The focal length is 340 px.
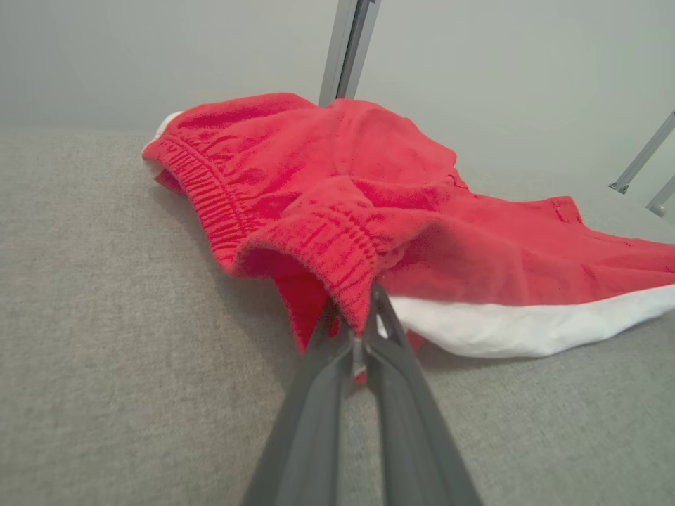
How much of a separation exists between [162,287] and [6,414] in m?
0.06

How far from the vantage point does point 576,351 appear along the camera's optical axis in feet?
0.61

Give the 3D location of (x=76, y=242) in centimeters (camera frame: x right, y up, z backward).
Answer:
(-11.6, 0.5, -16.1)

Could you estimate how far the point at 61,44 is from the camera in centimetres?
44.7

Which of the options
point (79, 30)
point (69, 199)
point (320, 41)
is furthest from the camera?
point (320, 41)

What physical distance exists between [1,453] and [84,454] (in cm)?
2.1

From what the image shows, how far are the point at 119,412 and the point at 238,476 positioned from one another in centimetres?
4.3

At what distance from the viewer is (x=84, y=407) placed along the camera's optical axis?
0.11m

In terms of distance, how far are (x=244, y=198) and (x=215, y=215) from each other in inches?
0.56

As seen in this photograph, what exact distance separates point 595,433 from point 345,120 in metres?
0.21

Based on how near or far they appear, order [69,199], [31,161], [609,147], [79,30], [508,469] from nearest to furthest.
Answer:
[508,469] → [69,199] → [31,161] → [79,30] → [609,147]

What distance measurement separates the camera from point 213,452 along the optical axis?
4.23 inches

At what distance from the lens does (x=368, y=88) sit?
2.031ft

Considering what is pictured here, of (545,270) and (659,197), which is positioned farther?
(659,197)

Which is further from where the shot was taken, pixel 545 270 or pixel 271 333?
pixel 545 270

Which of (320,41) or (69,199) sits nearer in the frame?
(69,199)

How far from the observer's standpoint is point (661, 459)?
5.65 inches

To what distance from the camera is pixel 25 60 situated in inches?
17.53

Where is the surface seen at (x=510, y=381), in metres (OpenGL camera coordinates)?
(0.083, -0.062, -0.156)

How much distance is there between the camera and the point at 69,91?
1.585ft

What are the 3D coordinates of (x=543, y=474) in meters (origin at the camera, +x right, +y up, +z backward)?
(0.082, -0.089, -0.126)

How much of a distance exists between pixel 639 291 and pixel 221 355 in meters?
0.25

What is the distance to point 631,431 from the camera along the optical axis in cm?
15.1
